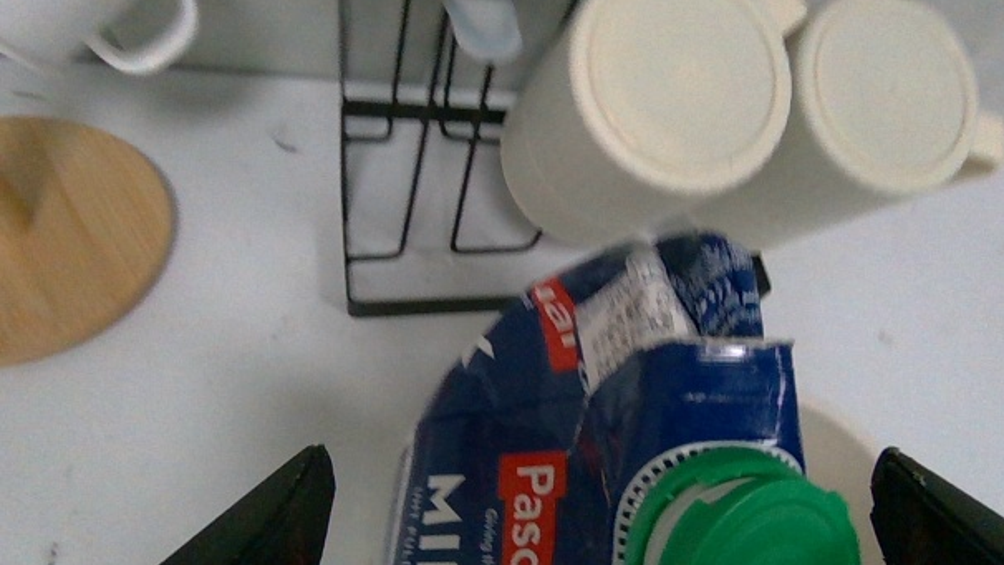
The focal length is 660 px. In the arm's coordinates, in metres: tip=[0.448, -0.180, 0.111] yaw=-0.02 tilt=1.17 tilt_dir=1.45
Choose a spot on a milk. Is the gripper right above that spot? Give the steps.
Milk: at (499, 554)
Where the gripper would land: (588, 452)
Error right in the picture ≈ -0.002 m
Error up in the picture ≈ -0.002 m
Picture right, in the arm's axes = (cos(yaw), sin(yaw)) = (cos(-0.02), sin(-0.02)) = (1.000, -0.020)
Picture up, in the arm's axes = (-sin(yaw), cos(yaw)) = (0.020, 1.000)
Move = error right × picture right + error up × picture up = -0.002 × (1.000, -0.020) + (-0.002) × (0.020, 1.000) = (-0.002, -0.002) m
Goal = tip + move = (0.448, -0.180) + (-0.002, -0.002) = (0.446, -0.182) m
Distance to move = √((-0.002)² + (-0.002)²) = 0.003 m
Lined up (within 0.02 m)? 0.003 < 0.02, so yes
